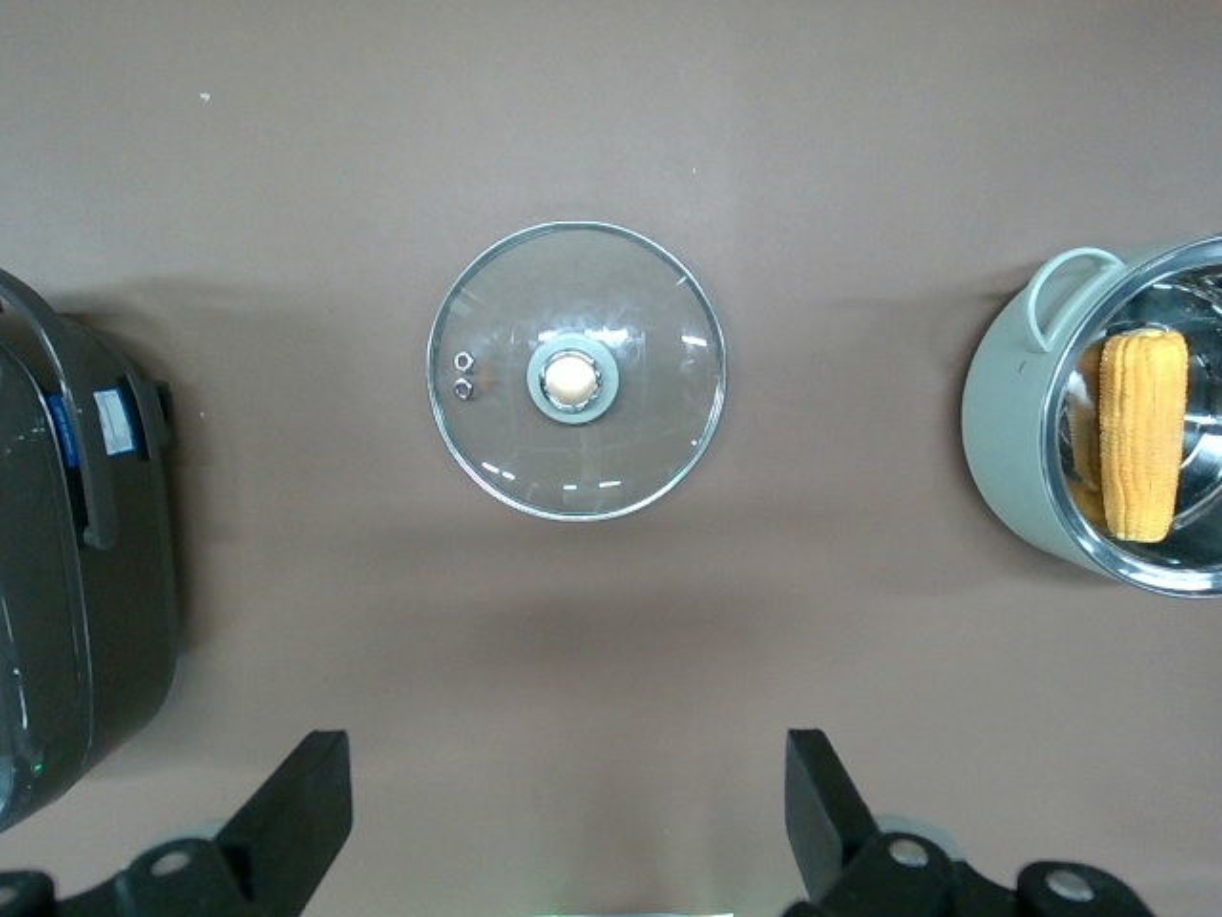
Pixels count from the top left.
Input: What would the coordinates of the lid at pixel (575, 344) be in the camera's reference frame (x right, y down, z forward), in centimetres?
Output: [-3.2, -9.4, 57.0]
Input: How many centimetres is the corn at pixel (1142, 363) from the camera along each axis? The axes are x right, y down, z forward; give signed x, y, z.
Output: [35.0, -6.8, 48.8]
